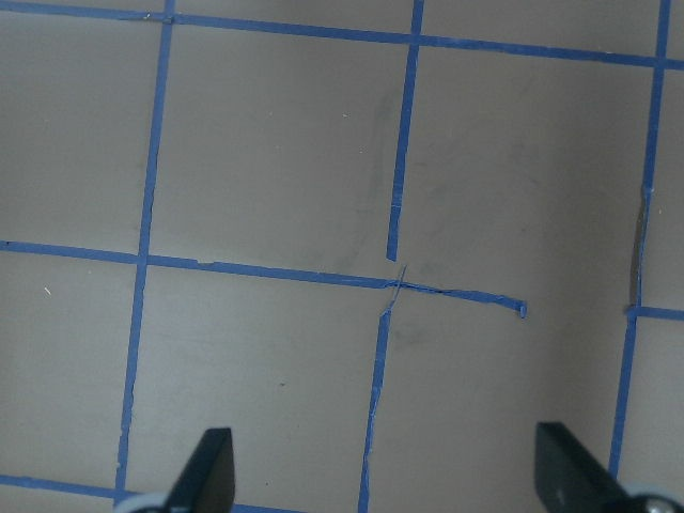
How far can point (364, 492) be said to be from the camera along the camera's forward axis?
1.612 feet

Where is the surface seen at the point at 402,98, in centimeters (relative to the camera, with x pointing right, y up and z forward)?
(5.7, 15.4, 47.8)

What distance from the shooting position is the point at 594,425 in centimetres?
48.2

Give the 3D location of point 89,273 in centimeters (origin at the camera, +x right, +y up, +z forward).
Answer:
(-25.3, -1.5, 49.3)

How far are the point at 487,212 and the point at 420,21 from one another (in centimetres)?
19.4

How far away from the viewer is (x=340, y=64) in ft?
1.573

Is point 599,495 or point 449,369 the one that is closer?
point 599,495

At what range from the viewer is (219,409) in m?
0.493

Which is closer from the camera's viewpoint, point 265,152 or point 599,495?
point 599,495

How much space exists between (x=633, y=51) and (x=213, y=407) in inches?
20.99

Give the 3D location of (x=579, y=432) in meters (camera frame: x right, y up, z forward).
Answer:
(0.230, -0.170, 0.483)

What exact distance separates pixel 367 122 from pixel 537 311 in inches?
9.69

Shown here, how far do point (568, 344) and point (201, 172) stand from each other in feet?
1.293

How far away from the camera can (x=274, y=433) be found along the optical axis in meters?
0.492

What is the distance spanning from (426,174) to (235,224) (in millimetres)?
193

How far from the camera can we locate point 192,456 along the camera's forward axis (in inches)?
5.04

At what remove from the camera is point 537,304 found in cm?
48.0

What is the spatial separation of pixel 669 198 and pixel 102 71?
0.564 meters

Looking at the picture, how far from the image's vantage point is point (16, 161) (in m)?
0.492

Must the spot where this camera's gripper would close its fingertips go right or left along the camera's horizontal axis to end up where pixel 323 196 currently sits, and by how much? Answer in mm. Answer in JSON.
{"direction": "left", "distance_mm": 32}

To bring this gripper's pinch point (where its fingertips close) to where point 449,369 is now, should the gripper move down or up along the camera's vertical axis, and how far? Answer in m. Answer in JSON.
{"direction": "down", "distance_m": 0.051}

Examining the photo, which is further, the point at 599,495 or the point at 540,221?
the point at 540,221

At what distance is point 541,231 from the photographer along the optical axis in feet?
1.567

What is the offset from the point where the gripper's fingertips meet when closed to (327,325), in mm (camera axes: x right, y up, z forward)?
(-28, -8, 327)

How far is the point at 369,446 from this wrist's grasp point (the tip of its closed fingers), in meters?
0.353
